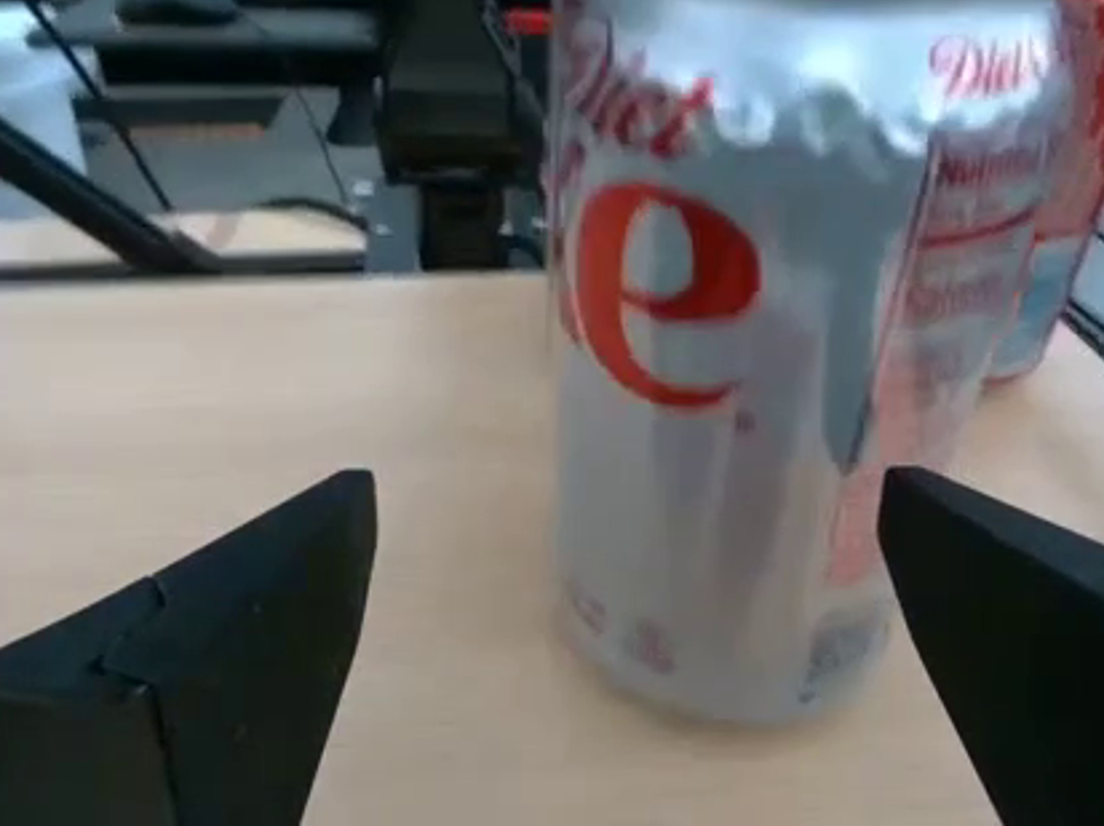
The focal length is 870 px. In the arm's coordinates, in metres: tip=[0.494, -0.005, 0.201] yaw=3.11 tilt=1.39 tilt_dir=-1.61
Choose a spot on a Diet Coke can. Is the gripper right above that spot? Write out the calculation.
Diet Coke can: at (811, 81)
Spot straight below the gripper: (608, 796)
Error right in the picture: about 0.015 m
Error up in the picture: about 0.010 m
Picture right, in the arm's axes = (cos(yaw), sin(yaw)) = (cos(3.11), sin(3.11)) = (-1.000, 0.032)
Picture up, in the arm's axes = (-sin(yaw), cos(yaw)) = (-0.032, -1.000)
Move = error right * picture right + error up * picture up = 0.015 * (-1.000, 0.032) + 0.010 * (-0.032, -1.000) = (-0.015, -0.010) m
Target = tip + move = (0.494, -0.005) + (-0.015, -0.010) = (0.479, -0.015) m
Distance to move = sqrt((-0.015)^2 + (-0.010)^2) = 0.018 m
Lined up (within 0.02 m)? 0.018 < 0.02, so yes
